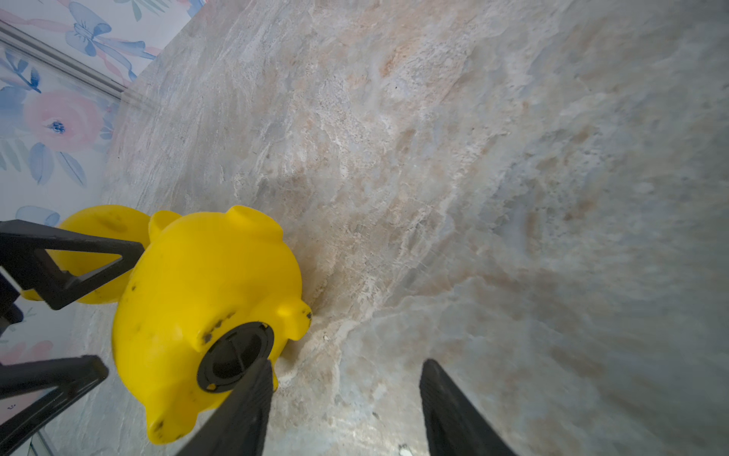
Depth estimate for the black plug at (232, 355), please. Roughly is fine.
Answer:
139 millimetres.
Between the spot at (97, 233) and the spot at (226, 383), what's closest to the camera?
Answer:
The spot at (226, 383).
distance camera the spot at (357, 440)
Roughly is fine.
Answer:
158 millimetres.
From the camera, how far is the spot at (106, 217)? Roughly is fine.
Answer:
282 millimetres.
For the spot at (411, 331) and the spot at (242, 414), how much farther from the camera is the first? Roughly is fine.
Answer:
84 millimetres.
